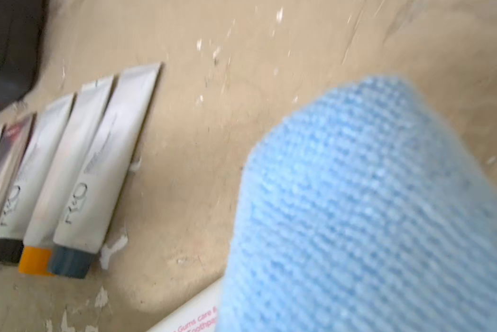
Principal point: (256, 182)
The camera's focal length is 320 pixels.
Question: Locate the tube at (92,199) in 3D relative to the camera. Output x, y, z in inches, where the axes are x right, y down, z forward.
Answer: (-4.9, 0.5, 9.4)

